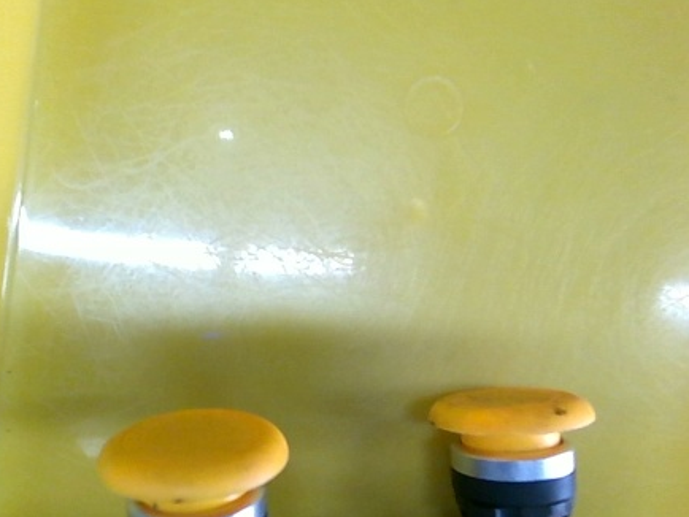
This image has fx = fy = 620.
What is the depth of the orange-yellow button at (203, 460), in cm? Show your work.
True size ≈ 3.9 cm
Endpoints: (99, 460), (286, 460)
Apparent size = 286 − 99 = 187 px
Depth = focal length × true size ÷ apparent size = 620 × 3.9 ÷ 187 = 12.9 cm
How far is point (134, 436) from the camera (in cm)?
13.5
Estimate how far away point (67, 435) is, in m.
0.167
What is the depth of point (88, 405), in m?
0.167
